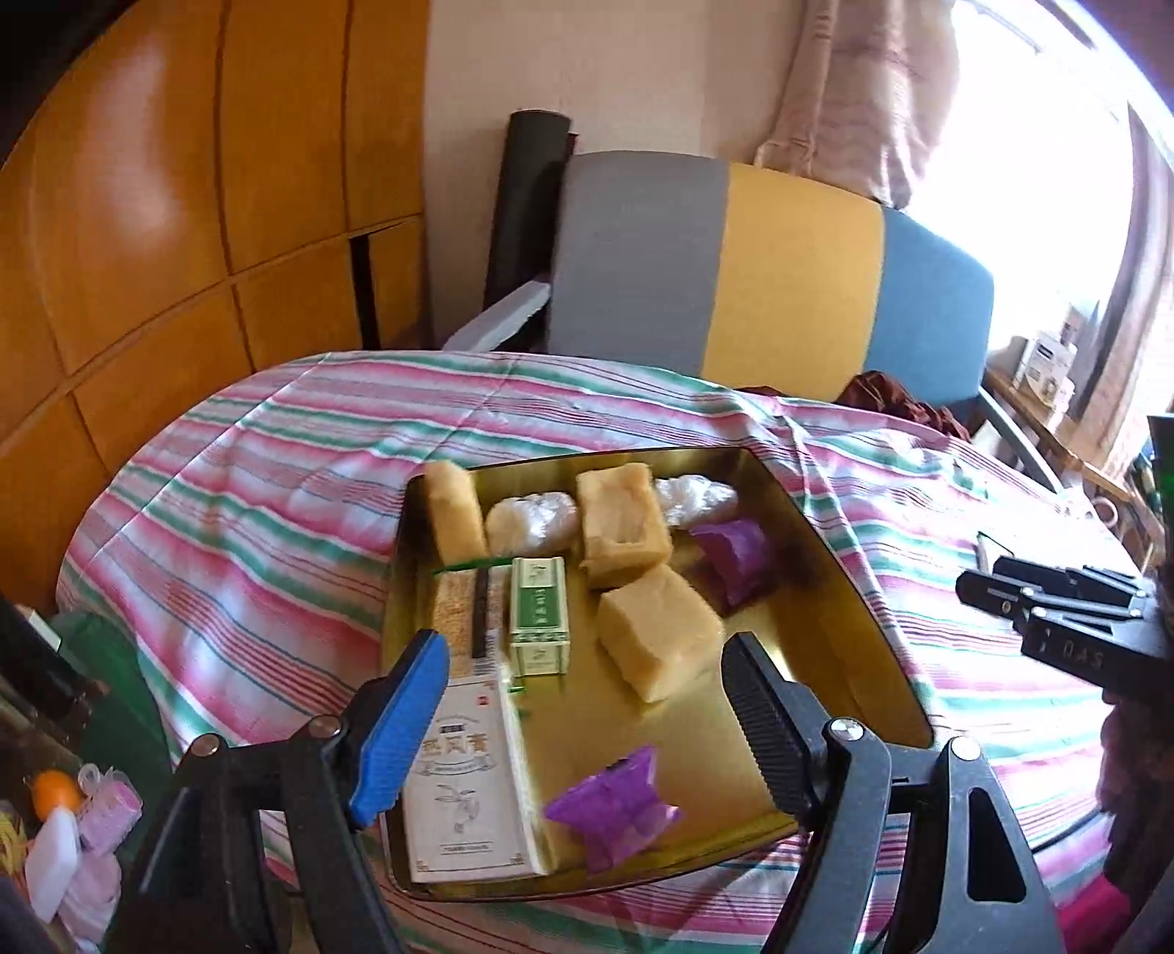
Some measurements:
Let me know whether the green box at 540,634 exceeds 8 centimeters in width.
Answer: no
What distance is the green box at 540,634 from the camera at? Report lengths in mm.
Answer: roughly 242 millimeters
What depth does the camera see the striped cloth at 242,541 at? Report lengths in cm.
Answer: roughly 30.9 centimeters
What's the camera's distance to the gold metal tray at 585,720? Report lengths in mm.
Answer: roughly 237 millimeters
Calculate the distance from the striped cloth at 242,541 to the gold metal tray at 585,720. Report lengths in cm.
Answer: roughly 31.9 centimeters
